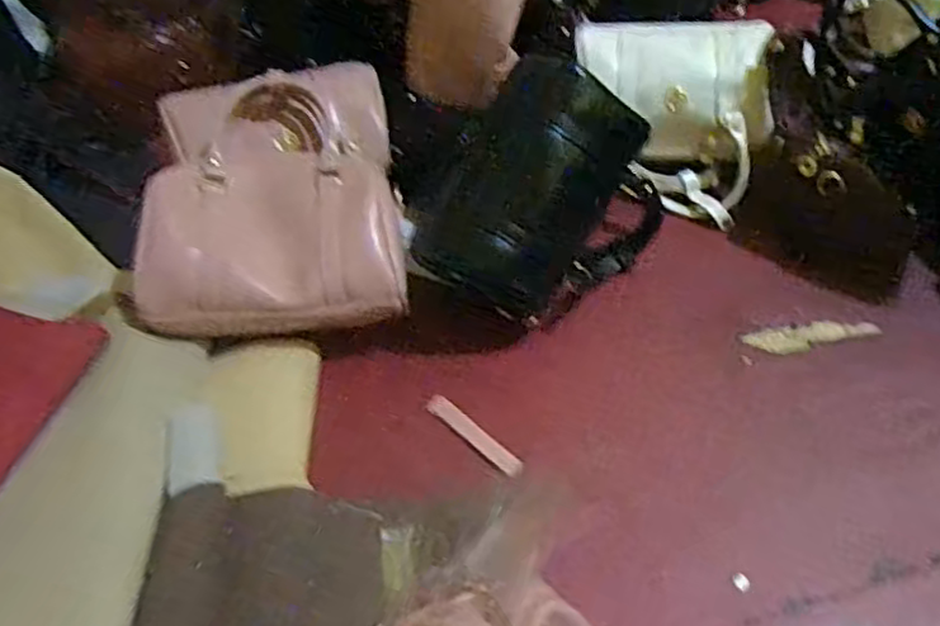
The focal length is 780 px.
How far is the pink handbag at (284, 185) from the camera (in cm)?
72.9
